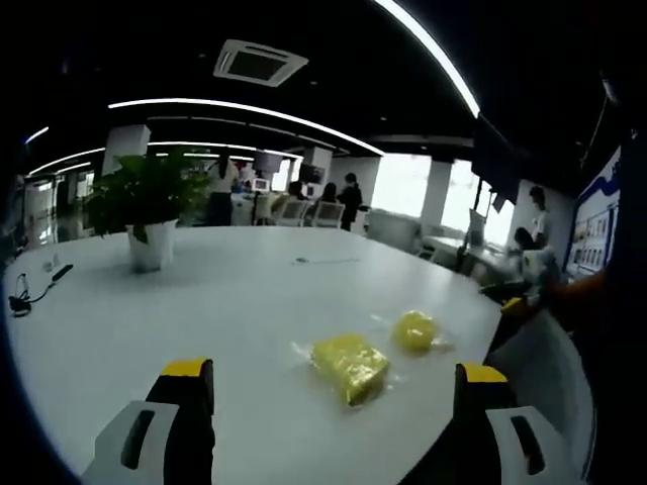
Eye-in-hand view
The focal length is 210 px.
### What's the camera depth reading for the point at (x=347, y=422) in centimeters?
19.2

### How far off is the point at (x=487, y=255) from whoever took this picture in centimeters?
105.4

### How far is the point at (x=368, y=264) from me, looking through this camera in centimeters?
80.4

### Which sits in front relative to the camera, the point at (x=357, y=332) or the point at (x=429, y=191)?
point at (x=357, y=332)

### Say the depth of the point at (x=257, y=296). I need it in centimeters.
42.9

